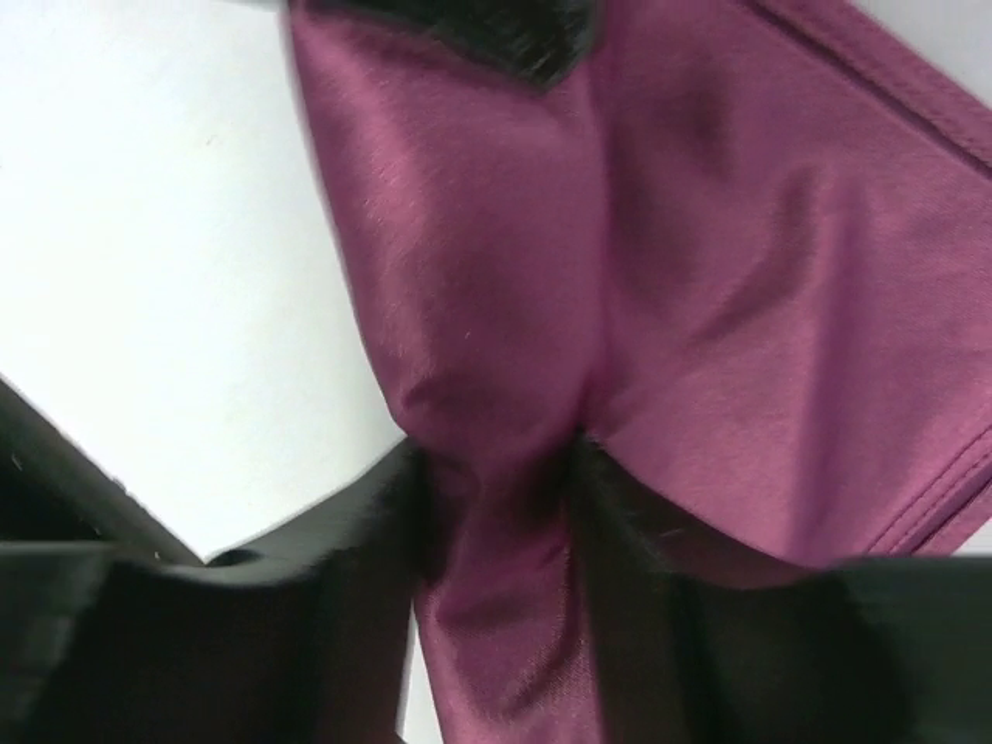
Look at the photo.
the napkin at <744, 279> L/R:
right
the napkin at <744, 279> camera distance:
142 millimeters
